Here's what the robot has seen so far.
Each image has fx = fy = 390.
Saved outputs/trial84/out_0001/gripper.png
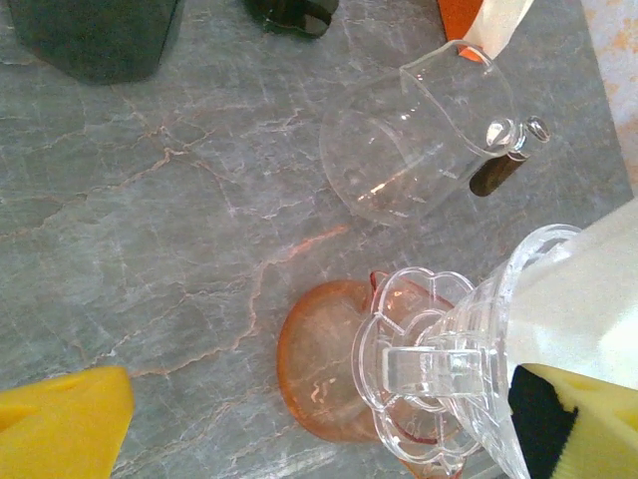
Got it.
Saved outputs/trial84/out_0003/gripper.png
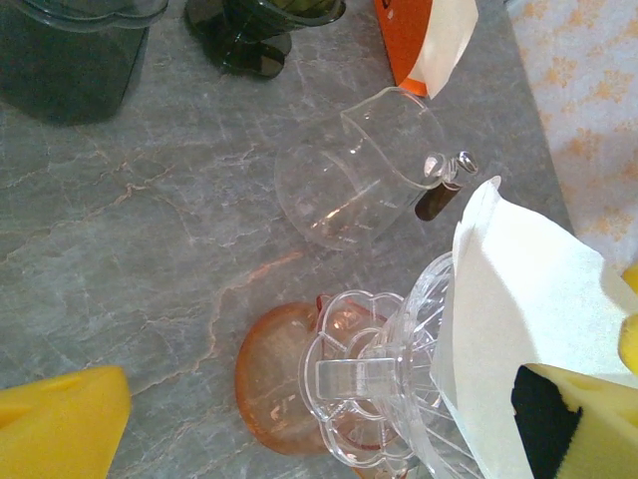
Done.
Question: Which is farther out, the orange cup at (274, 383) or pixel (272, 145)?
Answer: pixel (272, 145)

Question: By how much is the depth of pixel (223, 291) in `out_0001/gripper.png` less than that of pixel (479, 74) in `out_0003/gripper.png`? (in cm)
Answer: 34.6

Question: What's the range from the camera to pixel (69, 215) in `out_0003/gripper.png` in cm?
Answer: 23.8

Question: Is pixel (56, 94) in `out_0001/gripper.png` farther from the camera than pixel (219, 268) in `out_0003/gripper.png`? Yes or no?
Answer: no

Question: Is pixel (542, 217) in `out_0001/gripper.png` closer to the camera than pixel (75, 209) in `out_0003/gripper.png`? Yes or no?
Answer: no

